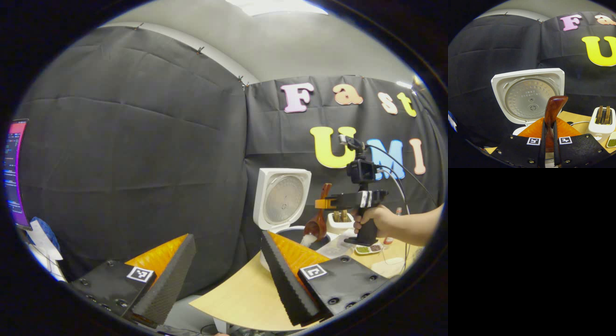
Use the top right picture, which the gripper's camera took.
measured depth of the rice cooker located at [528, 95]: 25.4 centimetres
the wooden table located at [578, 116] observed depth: 44.0 centimetres
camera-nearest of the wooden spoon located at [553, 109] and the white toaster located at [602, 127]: The wooden spoon
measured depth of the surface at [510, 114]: 26.0 centimetres
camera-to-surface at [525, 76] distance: 21.9 centimetres
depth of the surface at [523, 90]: 24.1 centimetres
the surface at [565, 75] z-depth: 64.8 centimetres
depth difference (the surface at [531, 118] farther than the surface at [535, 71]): 6.6 centimetres
